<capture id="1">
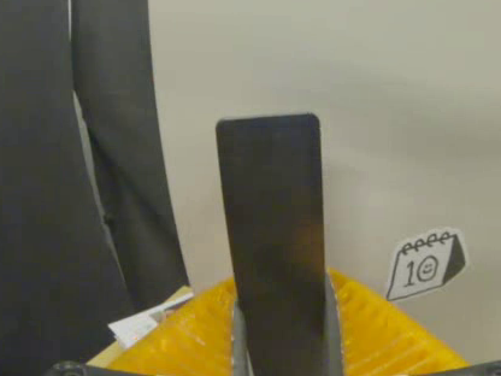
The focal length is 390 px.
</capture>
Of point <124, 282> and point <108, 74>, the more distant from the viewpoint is point <124, 282>.
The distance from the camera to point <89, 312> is 41.8 inches.
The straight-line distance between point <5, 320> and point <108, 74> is 33.1 inches.
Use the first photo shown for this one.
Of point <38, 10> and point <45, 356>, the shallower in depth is point <38, 10>.
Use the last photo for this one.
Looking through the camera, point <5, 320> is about 35.1 inches away.
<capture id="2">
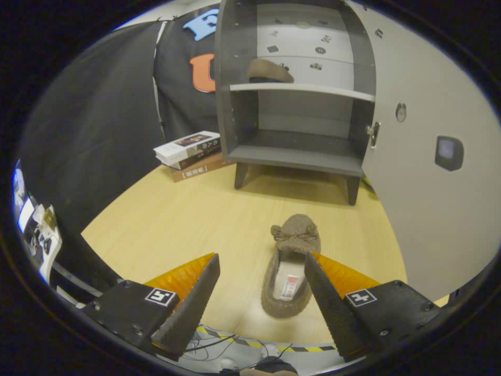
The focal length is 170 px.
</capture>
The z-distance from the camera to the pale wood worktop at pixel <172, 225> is 15.4 inches.
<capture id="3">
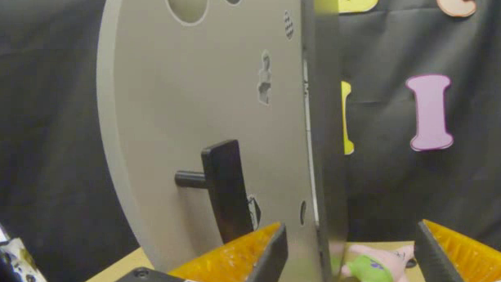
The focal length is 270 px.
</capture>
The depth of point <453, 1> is 25.3 inches.
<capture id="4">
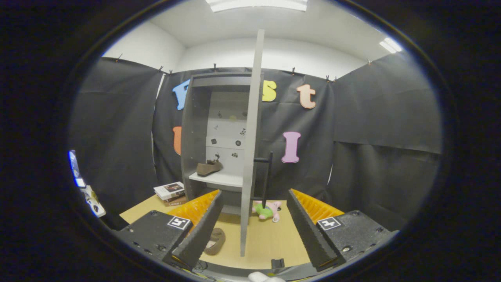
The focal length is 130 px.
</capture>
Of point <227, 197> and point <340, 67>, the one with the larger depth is point <340, 67>.
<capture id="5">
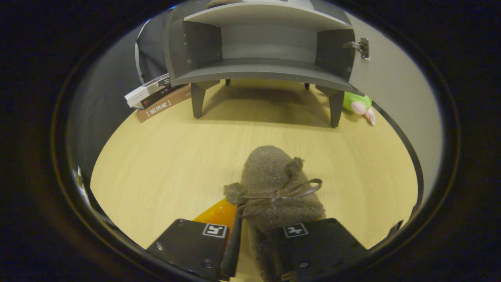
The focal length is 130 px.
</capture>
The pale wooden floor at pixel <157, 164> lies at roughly 7.8 inches from the camera.
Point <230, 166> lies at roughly 8.0 inches from the camera.
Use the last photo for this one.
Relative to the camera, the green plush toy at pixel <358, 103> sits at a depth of 10.3 inches.
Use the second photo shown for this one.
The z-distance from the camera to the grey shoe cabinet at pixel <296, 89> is 11.8 inches.
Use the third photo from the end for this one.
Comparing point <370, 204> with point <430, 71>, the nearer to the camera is point <430, 71>.
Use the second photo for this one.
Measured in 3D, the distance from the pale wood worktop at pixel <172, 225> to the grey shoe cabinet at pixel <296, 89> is 18.3 inches.
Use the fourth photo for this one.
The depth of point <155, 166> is 42.2 inches.
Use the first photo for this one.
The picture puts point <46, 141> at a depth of 36.3 inches.
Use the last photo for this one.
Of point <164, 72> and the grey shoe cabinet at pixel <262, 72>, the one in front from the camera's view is the grey shoe cabinet at pixel <262, 72>.
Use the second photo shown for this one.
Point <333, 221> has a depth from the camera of 14.9 inches.
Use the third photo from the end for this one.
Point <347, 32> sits 33.8 inches from the camera.
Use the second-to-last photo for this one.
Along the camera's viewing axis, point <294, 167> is 44.8 inches out.
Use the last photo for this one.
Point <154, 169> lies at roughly 7.4 inches from the camera.
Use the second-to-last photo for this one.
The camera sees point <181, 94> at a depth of 41.7 inches.
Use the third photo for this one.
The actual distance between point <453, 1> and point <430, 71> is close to 13.9 inches.
